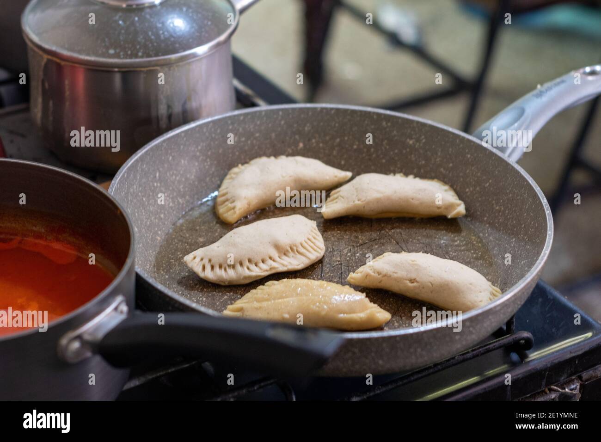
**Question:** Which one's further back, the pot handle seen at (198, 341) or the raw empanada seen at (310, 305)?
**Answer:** the raw empanada

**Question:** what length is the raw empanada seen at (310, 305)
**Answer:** ~11.0 cm

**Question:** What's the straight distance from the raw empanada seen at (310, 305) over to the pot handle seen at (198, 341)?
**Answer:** ~16.8 cm

